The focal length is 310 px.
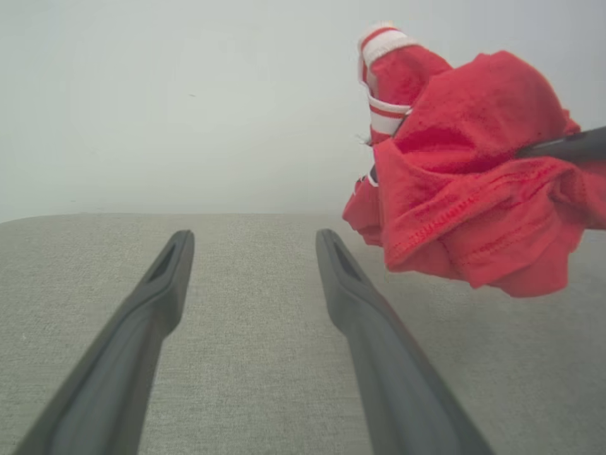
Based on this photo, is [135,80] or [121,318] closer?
[121,318]

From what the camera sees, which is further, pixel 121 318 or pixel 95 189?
pixel 95 189

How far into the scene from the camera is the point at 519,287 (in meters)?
0.167

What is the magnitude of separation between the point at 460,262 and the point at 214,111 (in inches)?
21.01

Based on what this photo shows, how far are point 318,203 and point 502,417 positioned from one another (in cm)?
51.8

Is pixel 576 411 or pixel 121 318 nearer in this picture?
pixel 121 318

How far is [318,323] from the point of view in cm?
28.8

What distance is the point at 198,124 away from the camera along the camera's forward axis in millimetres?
578

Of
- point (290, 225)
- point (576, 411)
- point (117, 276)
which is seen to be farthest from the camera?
point (290, 225)

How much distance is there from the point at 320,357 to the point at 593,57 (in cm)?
85.9

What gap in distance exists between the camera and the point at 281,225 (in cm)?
45.5

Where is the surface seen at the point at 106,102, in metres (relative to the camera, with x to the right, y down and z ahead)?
(-0.366, -0.234, 0.527)

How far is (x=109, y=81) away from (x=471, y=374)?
66.7 cm

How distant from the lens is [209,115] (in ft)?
1.886

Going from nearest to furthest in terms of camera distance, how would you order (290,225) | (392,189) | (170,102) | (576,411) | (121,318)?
(121,318) < (392,189) < (576,411) < (290,225) < (170,102)

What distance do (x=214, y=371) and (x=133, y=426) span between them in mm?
188

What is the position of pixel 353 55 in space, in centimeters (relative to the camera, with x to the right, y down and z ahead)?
(9.3, -32.0, 57.9)

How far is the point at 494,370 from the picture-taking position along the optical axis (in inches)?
10.76

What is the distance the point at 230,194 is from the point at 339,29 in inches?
14.85

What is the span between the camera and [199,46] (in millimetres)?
518

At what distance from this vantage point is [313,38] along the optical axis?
550 mm

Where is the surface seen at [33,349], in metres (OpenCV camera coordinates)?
(-0.216, 0.099, 0.221)

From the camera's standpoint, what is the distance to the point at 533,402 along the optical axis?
0.828ft
